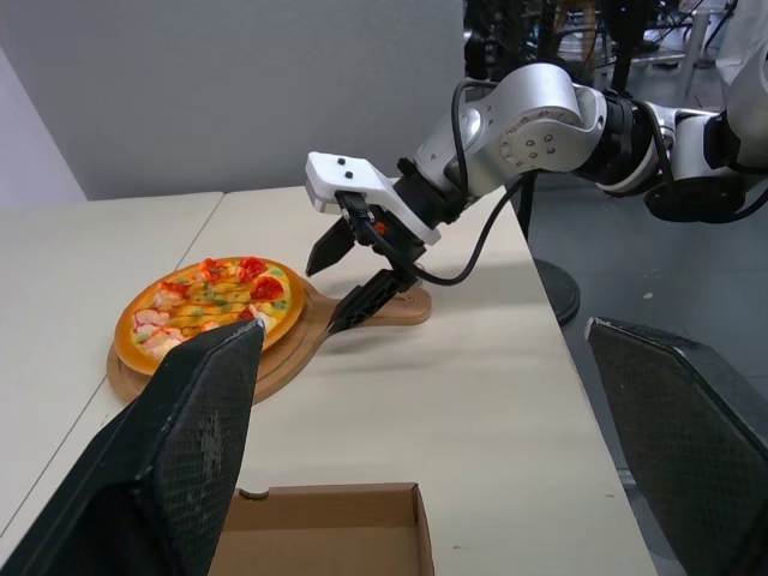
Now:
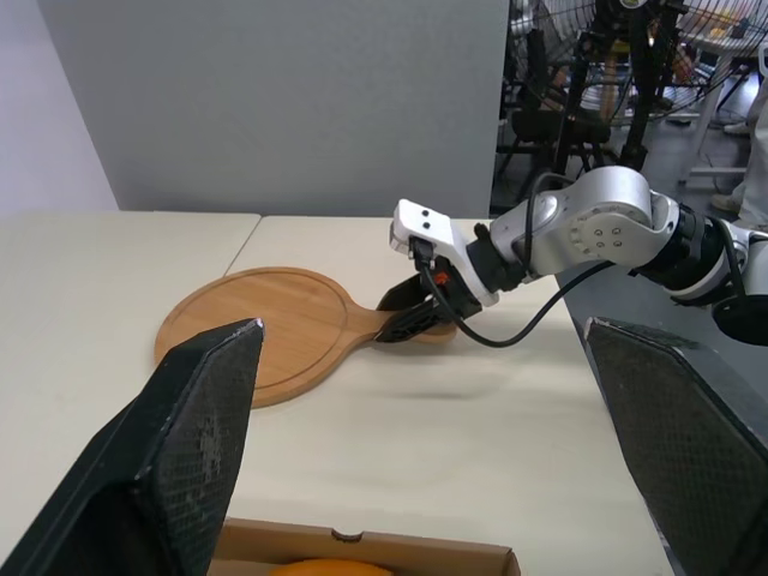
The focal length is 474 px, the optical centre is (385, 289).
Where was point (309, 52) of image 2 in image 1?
[251, 17]
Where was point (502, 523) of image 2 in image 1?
[455, 472]
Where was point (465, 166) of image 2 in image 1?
[425, 122]
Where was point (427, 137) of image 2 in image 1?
[384, 95]
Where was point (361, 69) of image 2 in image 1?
[307, 29]
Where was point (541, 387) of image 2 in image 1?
[500, 335]
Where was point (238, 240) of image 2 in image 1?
[200, 219]
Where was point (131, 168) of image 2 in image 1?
[90, 158]
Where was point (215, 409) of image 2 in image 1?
on the gripper
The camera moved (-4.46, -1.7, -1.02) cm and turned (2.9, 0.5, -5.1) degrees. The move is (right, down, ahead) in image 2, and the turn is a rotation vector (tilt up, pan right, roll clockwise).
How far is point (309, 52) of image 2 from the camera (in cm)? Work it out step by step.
In image 1: (251, 17)
Lens distortion: small
With the camera's turn undone = (251, 17) rotated by (-2.9, -0.5, 5.1) degrees = (273, 37)
Shift in x = 273 - 309 = -36 px
Pixels from centre = 273 - 385 = -112 px
Depth = (focal length * move right - pixels from centre * move ahead) / shift = (474 * (-4.46) - (-112) * (-1.02)) / (-36) = (-2114.04 - 114.24) / (-36) = -2228.28 / (-36) = 61.9 cm
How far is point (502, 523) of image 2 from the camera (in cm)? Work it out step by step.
In image 1: (455, 472)
Lens distortion: small
With the camera's turn undone = (455, 472) rotated by (-2.9, -0.5, 5.1) degrees = (434, 505)
Shift in x = 434 - 502 = -68 px
Pixels from centre = 434 - 385 = 49 px
Depth = (focal length * move right - pixels from centre * move ahead) / shift = (474 * (-4.46) - 49 * (-1.02)) / (-68) = (-2114.04 - (-49.98)) / (-68) = -2064.06 / (-68) = 30.4 cm
